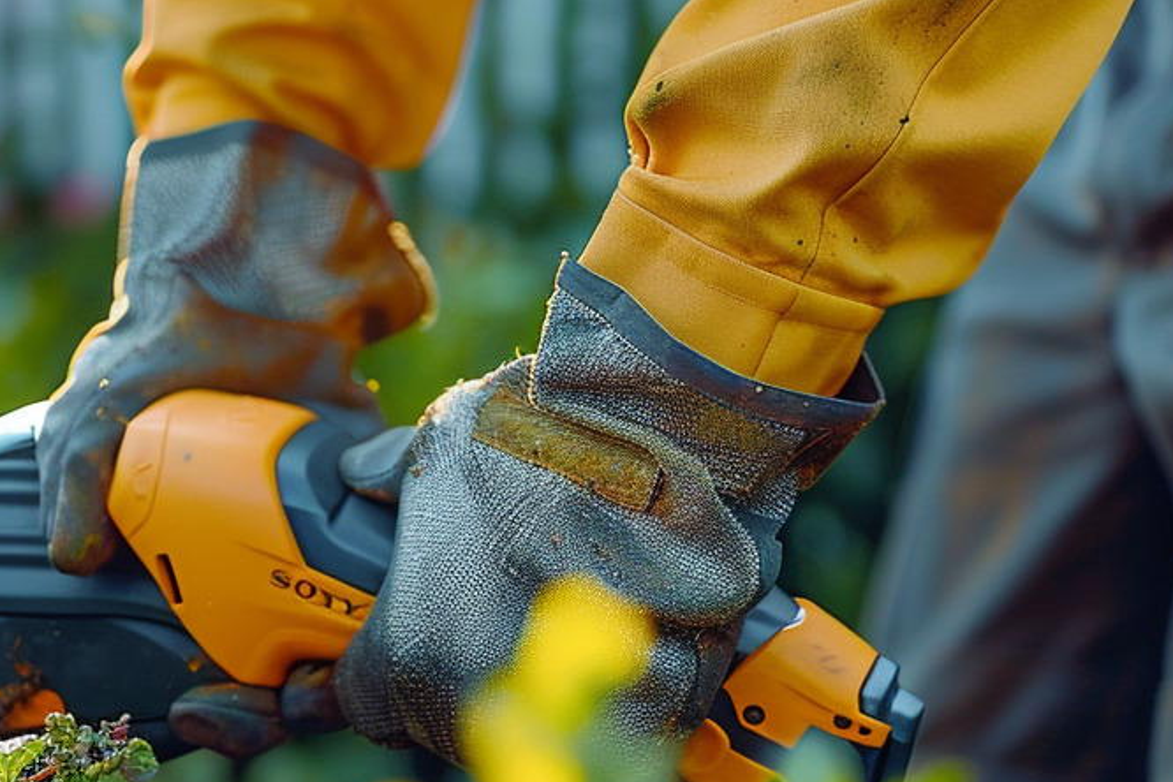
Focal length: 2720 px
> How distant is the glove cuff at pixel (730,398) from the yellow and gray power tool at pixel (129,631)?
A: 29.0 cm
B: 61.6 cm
A: 29.0 cm
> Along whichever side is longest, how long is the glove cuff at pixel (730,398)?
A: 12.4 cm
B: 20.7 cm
A: 12.4 cm
